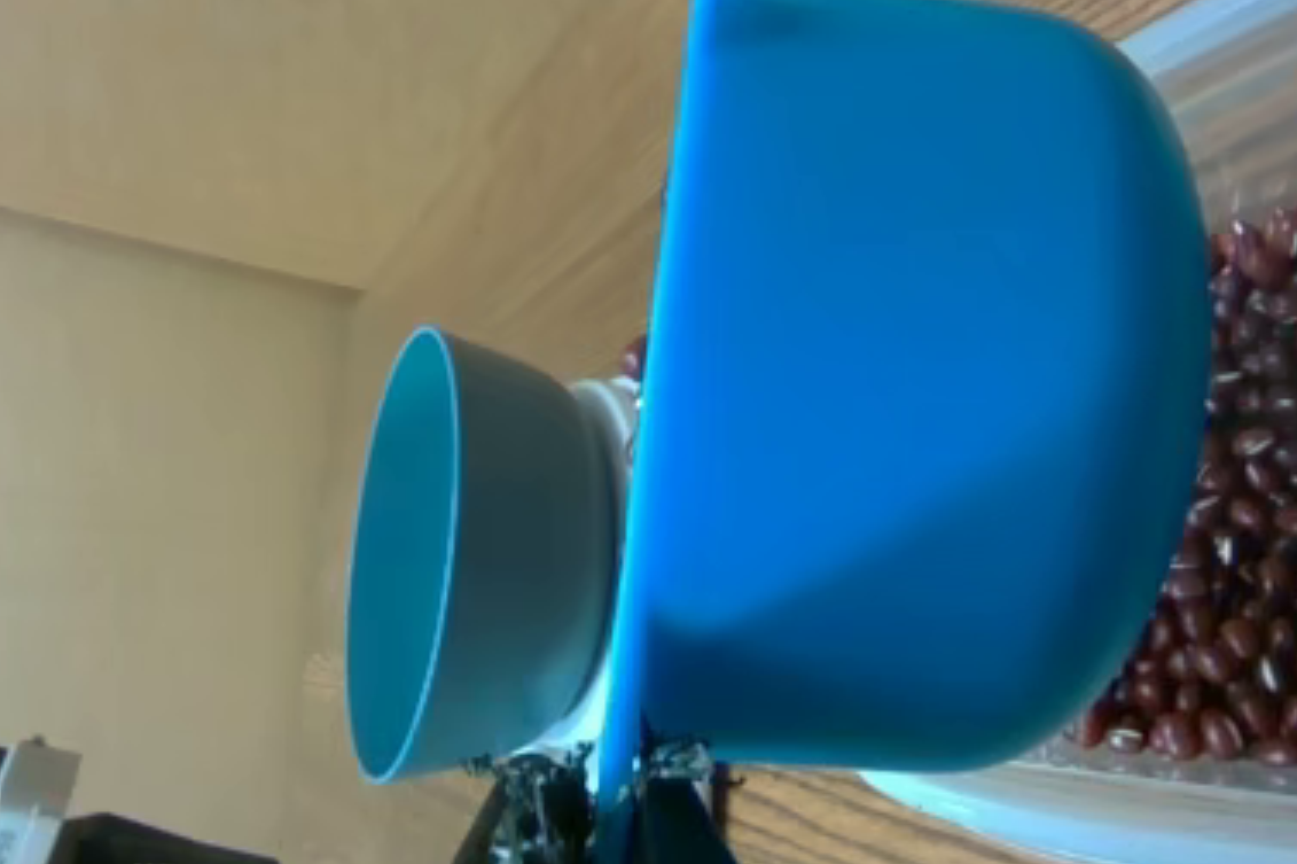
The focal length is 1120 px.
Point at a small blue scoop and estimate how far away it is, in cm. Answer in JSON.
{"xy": [927, 394], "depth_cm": 9.3}
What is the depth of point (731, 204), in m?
0.09
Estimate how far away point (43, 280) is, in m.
1.20
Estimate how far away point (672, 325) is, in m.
0.09
